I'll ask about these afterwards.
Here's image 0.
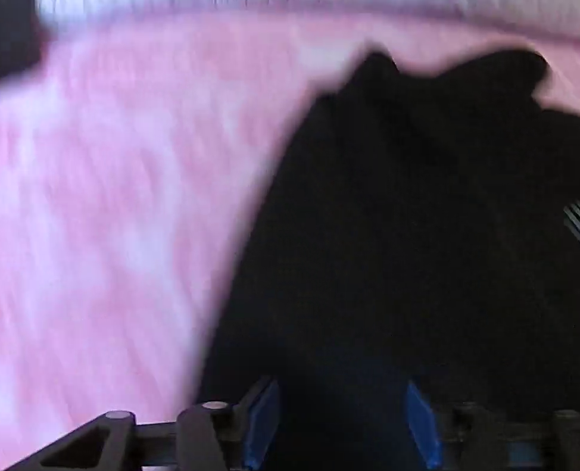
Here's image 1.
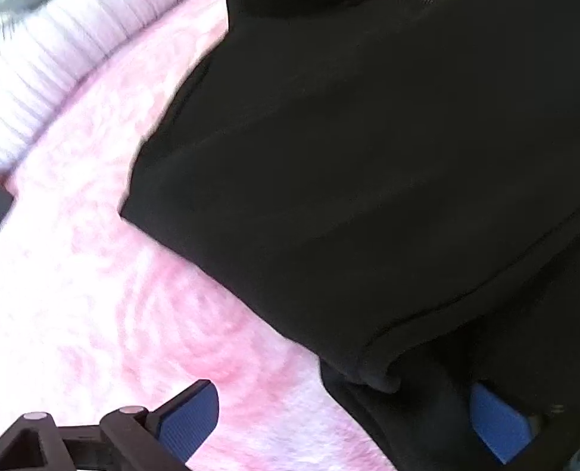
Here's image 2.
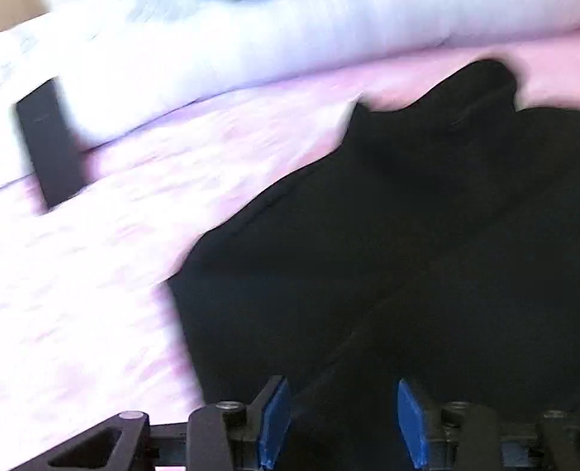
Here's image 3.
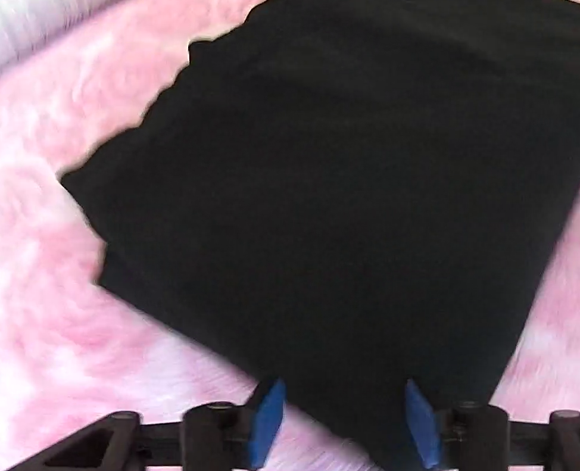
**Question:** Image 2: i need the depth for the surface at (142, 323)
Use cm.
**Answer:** 25.3 cm

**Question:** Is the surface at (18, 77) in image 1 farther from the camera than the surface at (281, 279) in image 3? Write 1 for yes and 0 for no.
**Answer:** 1

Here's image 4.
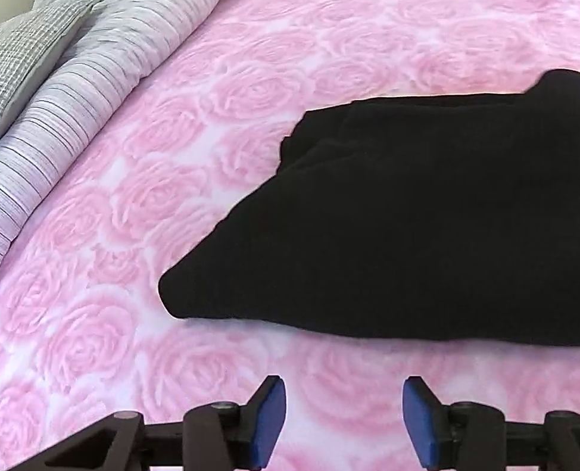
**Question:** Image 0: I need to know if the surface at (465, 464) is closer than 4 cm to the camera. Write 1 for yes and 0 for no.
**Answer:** 0

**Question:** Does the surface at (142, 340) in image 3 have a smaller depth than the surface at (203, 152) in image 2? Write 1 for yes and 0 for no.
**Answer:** 1

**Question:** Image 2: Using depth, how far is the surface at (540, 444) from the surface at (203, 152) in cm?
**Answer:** 29.5 cm

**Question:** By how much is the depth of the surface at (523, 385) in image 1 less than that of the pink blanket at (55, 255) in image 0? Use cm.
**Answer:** 14.2 cm

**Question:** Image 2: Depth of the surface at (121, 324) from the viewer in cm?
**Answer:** 25.7 cm

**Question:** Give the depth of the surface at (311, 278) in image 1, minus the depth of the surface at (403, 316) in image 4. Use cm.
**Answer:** -14.1 cm

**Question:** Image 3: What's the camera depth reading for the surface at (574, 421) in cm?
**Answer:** 7.8 cm

